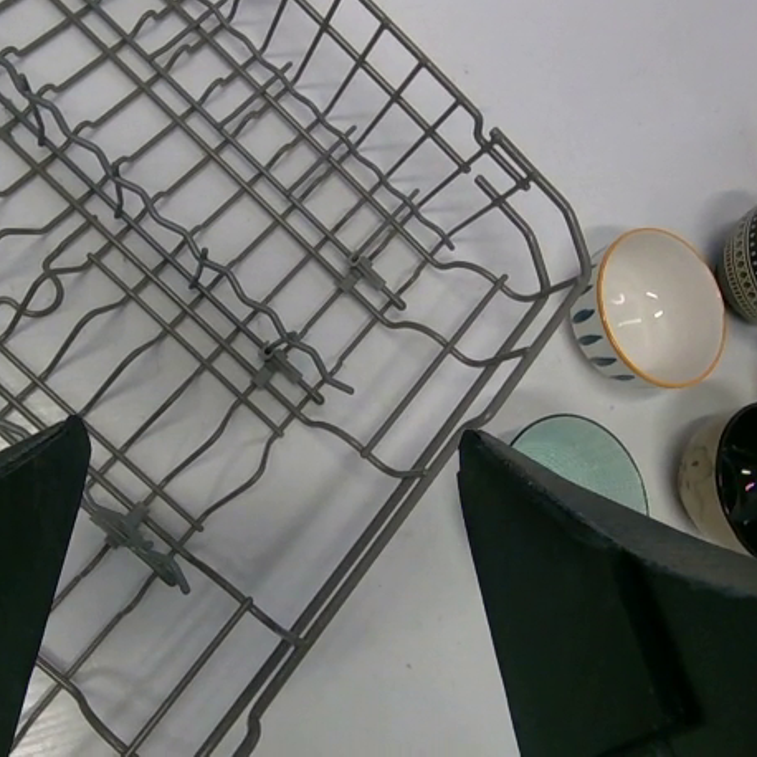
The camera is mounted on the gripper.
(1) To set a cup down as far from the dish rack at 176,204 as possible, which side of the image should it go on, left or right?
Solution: right
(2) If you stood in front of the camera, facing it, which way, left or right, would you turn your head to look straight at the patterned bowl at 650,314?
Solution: left
